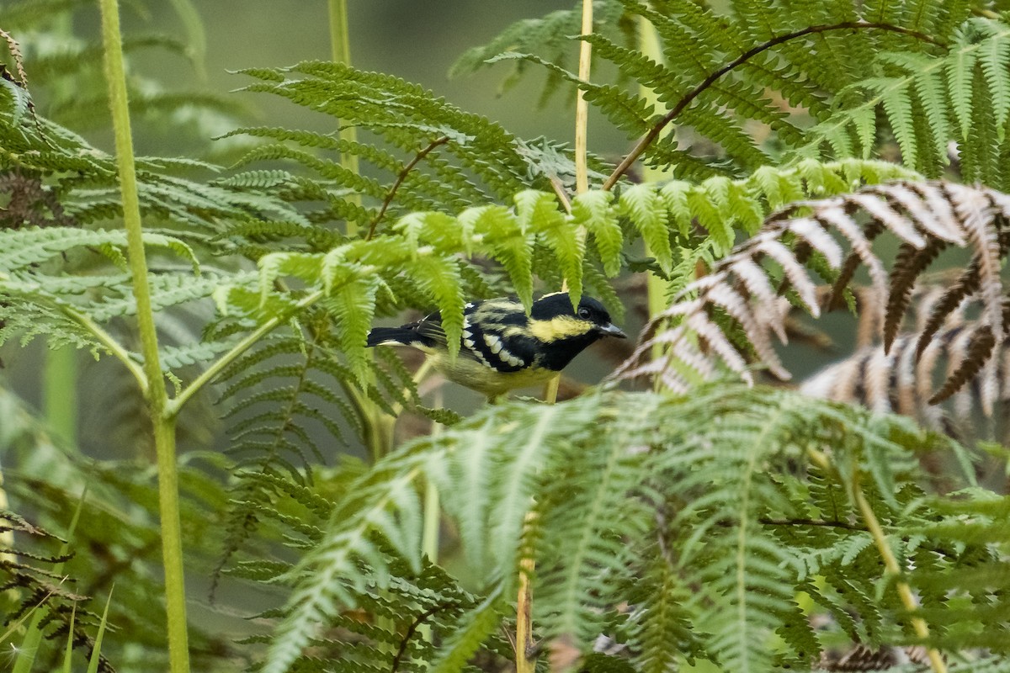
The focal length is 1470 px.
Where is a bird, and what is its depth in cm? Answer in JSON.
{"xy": [507, 340], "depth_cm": 59.9}
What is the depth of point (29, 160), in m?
0.430
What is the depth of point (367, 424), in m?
0.486
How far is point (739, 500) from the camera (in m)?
0.306
